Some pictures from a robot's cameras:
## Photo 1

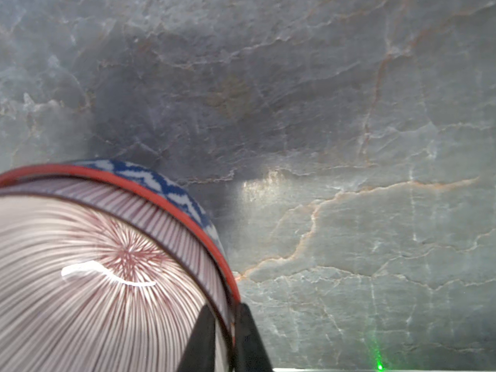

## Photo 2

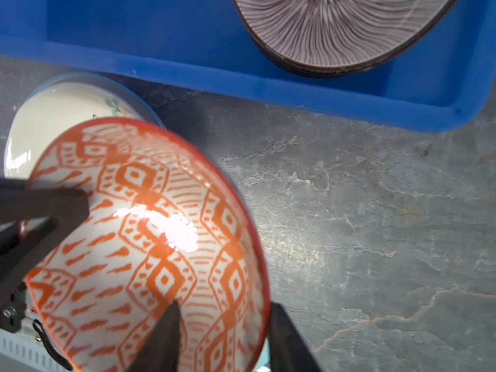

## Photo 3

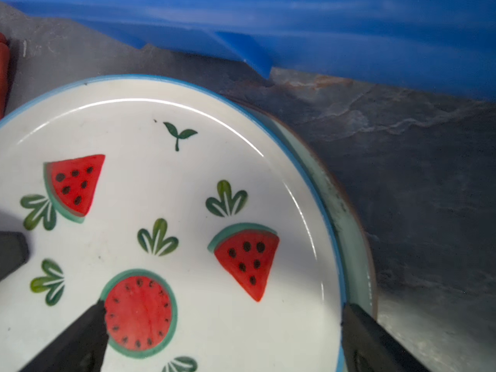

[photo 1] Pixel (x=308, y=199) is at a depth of 14.6 cm.
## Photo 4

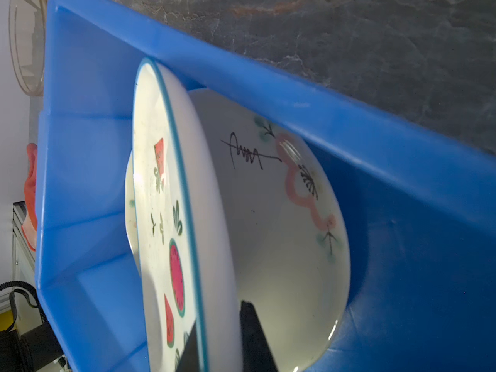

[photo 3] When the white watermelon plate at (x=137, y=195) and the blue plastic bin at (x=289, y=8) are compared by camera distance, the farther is the white watermelon plate.
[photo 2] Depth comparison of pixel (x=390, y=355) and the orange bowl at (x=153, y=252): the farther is pixel (x=390, y=355).
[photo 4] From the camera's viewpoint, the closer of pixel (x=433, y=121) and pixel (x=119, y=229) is pixel (x=433, y=121).
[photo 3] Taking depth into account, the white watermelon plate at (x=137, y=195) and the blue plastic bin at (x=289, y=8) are 11.2 cm apart.
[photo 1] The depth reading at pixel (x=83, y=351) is 12.5 cm.
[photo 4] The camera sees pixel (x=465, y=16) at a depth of 12.2 cm.
